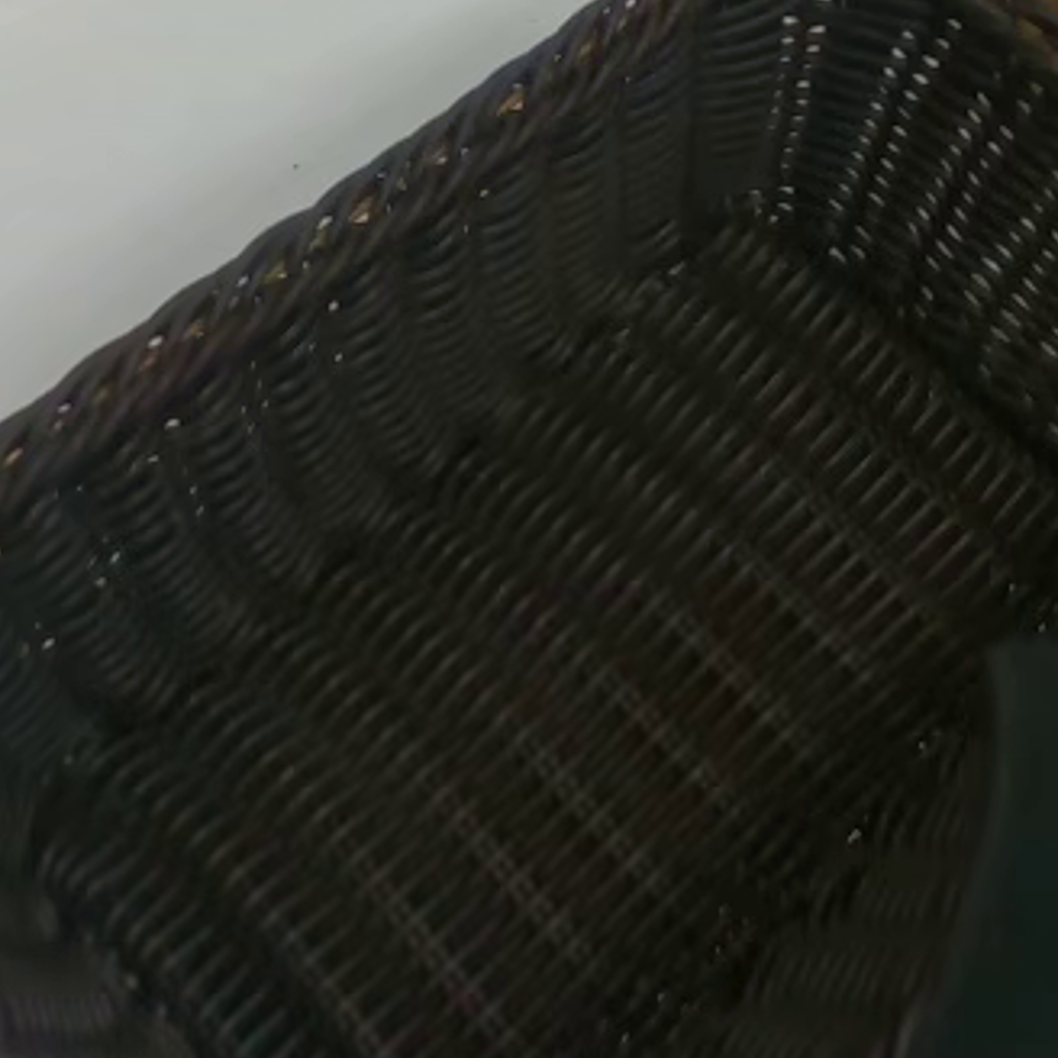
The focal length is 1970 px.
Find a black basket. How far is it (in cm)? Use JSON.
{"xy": [611, 614], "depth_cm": 46.3}
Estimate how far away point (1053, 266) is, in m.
0.471
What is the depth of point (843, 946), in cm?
40.8
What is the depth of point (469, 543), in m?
0.469
